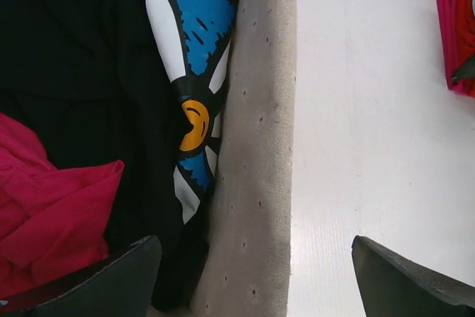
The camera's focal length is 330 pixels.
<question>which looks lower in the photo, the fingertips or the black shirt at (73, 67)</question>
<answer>the fingertips</answer>
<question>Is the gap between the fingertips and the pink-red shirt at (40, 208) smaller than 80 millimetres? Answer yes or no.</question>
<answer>no</answer>
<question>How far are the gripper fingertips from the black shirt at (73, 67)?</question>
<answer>approx. 190 millimetres</answer>
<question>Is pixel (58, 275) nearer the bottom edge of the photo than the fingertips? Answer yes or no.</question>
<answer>yes</answer>
